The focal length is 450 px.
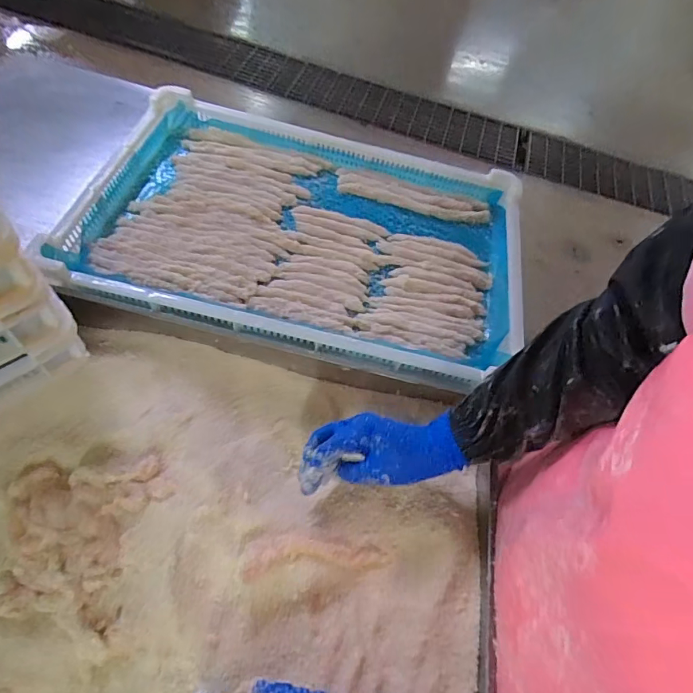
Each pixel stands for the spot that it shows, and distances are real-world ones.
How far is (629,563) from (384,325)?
1.285ft

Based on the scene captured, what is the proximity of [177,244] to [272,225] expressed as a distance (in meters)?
0.131

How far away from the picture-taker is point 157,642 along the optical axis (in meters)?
0.395

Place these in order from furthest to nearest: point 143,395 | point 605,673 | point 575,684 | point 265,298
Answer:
point 265,298 > point 143,395 > point 575,684 > point 605,673

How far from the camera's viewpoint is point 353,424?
44.7 centimetres

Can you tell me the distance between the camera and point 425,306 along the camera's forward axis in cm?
60.1

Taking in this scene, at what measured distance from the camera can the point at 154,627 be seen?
1.303 feet

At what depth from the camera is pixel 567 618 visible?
257 millimetres

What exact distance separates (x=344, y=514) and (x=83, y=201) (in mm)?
507

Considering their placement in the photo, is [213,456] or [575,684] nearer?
[575,684]

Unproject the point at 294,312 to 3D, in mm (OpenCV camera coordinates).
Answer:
(-65, -43, 561)

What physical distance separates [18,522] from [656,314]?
604 millimetres

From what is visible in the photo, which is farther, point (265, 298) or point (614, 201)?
point (614, 201)

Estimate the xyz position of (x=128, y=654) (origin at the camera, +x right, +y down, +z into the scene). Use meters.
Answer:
(-0.194, 0.275, 0.400)

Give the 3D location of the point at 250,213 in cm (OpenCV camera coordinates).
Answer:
(-13.7, -19.0, 64.1)

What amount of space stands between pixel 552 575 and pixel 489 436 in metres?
0.149

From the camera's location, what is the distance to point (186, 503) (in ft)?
1.479

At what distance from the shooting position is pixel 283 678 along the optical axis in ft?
1.318

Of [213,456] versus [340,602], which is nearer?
[340,602]

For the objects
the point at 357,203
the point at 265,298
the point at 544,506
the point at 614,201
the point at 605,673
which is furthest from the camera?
the point at 614,201

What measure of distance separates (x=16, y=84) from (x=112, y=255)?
64.6 cm

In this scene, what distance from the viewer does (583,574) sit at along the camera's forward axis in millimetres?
243

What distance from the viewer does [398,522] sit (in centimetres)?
47.1
